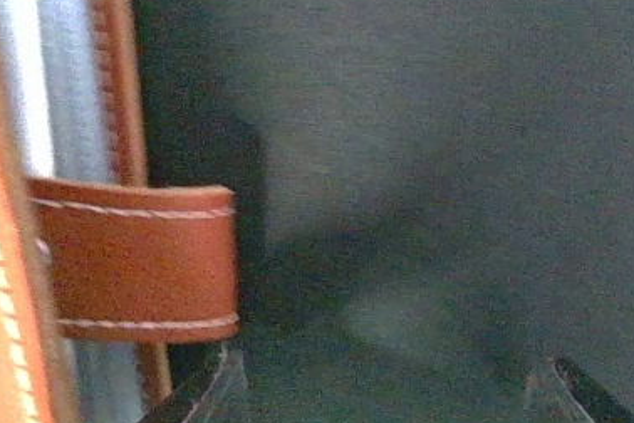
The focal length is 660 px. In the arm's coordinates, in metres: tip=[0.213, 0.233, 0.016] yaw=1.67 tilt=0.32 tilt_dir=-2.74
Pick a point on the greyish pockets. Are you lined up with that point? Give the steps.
Greyish pockets: pixel (49, 79)
Going straight down, the gripper lands at: (393, 365)
Gap right in the picture ≈ -0.042 m
Gap up in the picture ≈ 0.045 m
Picture right, in the arm's axes = (cos(yaw), sin(yaw)) = (cos(1.67), sin(1.67)) = (-0.099, 0.995)
Picture up, in the arm's axes = (-sin(yaw), cos(yaw)) = (-0.995, -0.099)
Move = gap right × picture right + gap up × picture up = -0.042 × (-0.099, 0.995) + 0.045 × (-0.995, -0.099) = (-0.041, -0.046) m
New position = tip + move = (0.213, 0.233) + (-0.041, -0.046) = (0.172, 0.187) m
Distance to move = √((-0.041)² + (-0.046)²) = 0.062 m
Lined up (within 0.02 m)? 0.062 ≥ 0.02, so no
